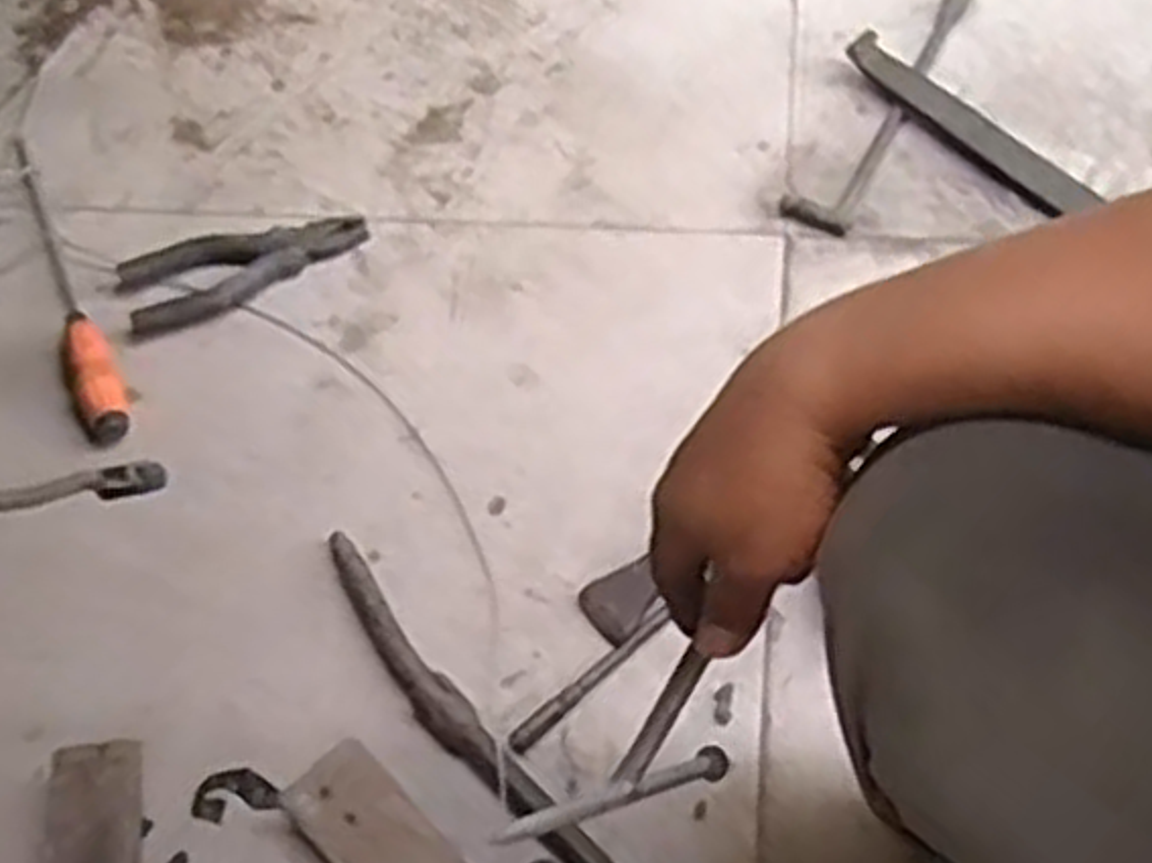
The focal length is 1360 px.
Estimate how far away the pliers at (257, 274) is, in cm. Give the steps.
Edge pixels: (130, 314), (370, 234)
Real size across the view ≈ 18.4 cm
Apparent size = √((370 − 130)² + (314 − 234)²) = 253 px
Distance = focal length × real size / apparent size = 1360 × 18.4 / 253 = 98.9 cm
